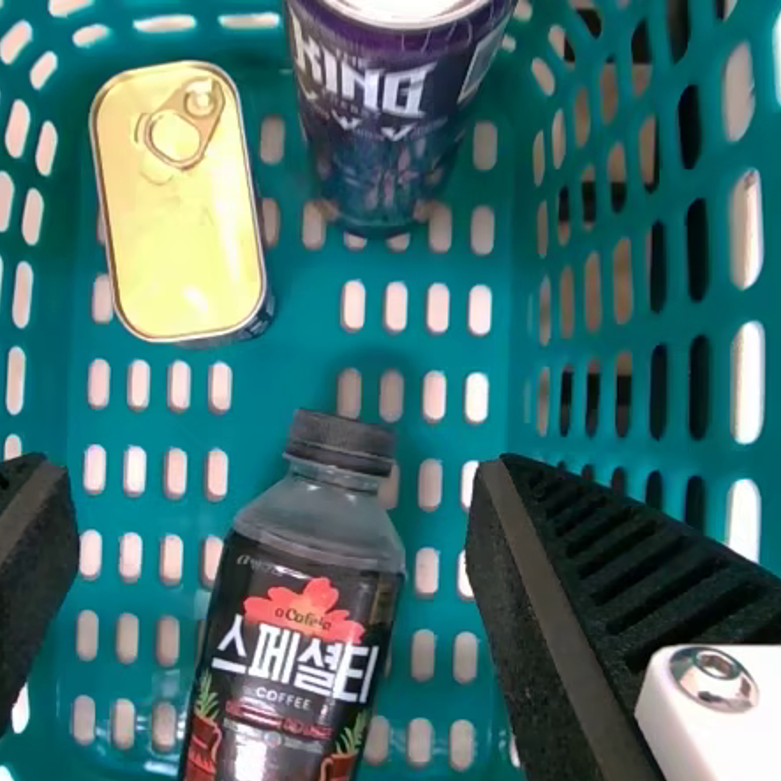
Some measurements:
Input: How long is the yellow-lidded tin at (180, 201), measured along its longest visible side?
Output: Approx. 0.102 m
Input: Which of the bottle at (291, 663) or the purple can at (395, 115) is the shorter distance from the camera?
Output: The purple can
Input: What's the distance from my viewpoint to the yellow-lidded tin at (180, 201)?
Output: Approx. 0.247 m
Input: Please work out how wide the yellow-lidded tin at (180, 201) is.
Output: Approx. 0.056 m
